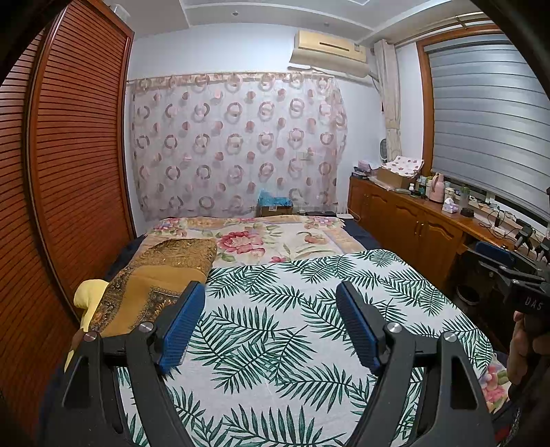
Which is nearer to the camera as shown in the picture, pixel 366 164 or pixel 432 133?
pixel 432 133

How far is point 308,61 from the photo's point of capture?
156.8 centimetres

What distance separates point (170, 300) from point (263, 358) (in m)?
0.171

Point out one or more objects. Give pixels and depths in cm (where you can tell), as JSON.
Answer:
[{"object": "folded gold-brown patterned fabric", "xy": [165, 271], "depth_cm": 35.4}, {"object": "patterned curtain", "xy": [237, 144], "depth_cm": 190.6}, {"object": "floral blanket", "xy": [267, 237], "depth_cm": 128.3}, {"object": "wooden cabinet", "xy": [412, 223], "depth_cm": 135.2}, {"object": "slatted wooden wardrobe", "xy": [68, 172]}, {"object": "window blind", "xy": [488, 120]}]

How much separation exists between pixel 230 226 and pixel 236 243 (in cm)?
22.8

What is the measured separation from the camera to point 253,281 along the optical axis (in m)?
0.435

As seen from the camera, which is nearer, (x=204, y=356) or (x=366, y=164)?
(x=204, y=356)

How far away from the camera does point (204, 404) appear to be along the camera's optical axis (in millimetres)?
191

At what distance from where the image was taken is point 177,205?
2.003 meters

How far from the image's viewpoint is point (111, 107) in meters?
0.744

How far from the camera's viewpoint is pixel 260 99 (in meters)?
1.763

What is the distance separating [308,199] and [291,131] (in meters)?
0.724

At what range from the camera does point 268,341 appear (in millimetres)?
297

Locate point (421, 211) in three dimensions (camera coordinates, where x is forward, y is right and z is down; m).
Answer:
(1.254, 1.098, -0.148)

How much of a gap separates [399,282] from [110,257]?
119.5cm

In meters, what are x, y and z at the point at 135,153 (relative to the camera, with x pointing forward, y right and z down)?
(1.715, -1.339, -0.776)

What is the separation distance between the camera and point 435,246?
1.125 m

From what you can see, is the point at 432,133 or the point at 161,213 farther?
the point at 161,213
